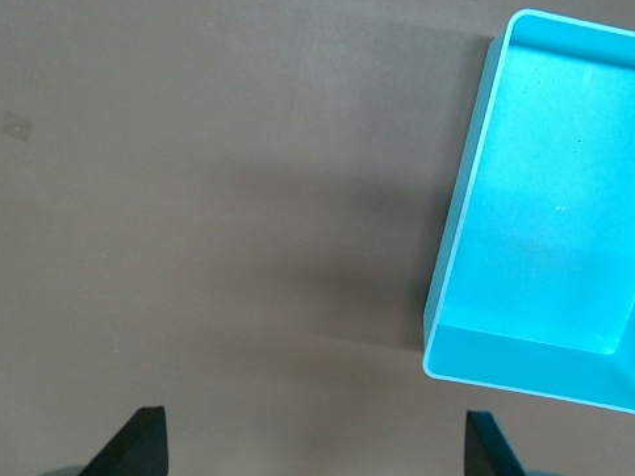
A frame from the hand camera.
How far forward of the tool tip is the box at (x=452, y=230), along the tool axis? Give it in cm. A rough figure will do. 30
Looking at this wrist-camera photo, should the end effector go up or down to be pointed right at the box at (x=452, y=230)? up
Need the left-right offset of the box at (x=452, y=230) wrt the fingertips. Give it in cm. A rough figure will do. right by 10
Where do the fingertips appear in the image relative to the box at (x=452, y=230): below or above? below
